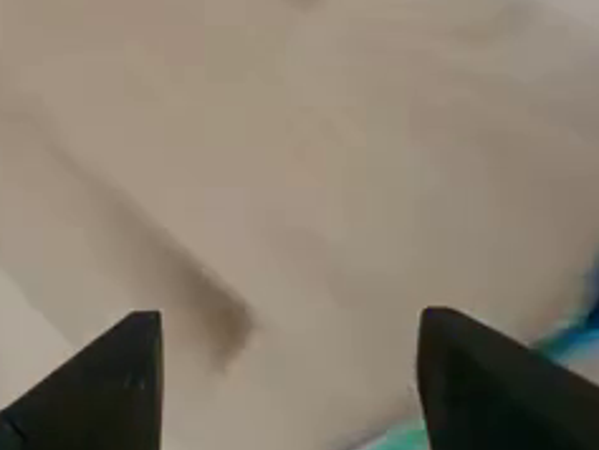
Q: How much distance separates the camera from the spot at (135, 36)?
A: approximately 8.0 inches
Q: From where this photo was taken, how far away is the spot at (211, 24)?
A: approximately 7.6 inches
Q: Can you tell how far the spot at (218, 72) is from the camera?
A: approximately 7.7 inches
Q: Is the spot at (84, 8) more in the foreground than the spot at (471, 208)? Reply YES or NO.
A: NO
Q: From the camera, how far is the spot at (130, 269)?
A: approximately 8.6 inches
